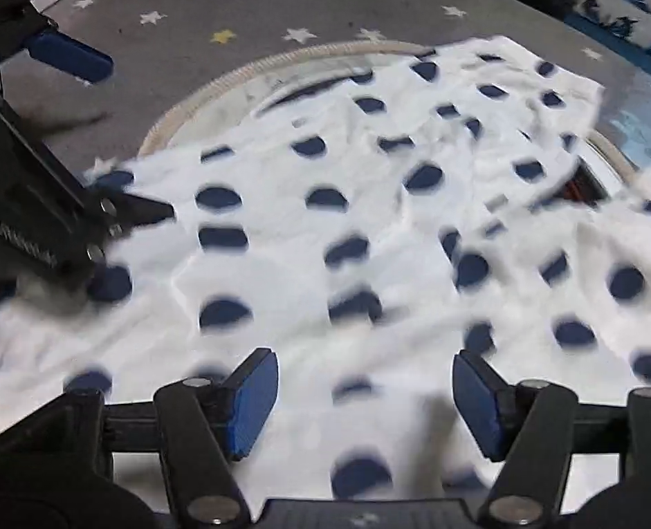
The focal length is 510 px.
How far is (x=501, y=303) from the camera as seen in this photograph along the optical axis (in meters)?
0.226

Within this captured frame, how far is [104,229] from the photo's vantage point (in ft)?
0.623

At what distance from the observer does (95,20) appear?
378 millimetres

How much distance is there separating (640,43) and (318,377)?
1594 millimetres

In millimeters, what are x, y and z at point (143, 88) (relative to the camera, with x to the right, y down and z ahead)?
(-124, -116, 317)

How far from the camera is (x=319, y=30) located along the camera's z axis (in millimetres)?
389

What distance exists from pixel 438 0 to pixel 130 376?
460 mm

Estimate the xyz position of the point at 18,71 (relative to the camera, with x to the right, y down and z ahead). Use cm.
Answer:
(-23.9, -14.2, 32.3)

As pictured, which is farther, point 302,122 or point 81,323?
point 302,122

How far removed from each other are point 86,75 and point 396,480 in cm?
26.2

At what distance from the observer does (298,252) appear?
23.1 centimetres

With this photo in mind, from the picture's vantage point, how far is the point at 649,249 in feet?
0.822

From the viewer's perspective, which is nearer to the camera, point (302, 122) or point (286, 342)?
point (286, 342)

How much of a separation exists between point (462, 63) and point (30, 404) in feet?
1.175

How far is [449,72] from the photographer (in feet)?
1.156

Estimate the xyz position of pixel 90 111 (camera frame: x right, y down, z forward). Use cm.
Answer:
(-15.3, -9.6, 29.7)

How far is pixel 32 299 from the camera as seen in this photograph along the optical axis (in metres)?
0.191

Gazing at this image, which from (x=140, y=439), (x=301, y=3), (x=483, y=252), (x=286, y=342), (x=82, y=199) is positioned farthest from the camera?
(x=301, y=3)

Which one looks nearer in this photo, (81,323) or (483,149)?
(81,323)

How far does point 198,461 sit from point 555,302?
20.7cm

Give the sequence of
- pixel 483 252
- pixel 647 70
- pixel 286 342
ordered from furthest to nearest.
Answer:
pixel 647 70, pixel 483 252, pixel 286 342

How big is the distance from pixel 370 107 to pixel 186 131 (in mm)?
117

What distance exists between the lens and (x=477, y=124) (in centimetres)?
31.6
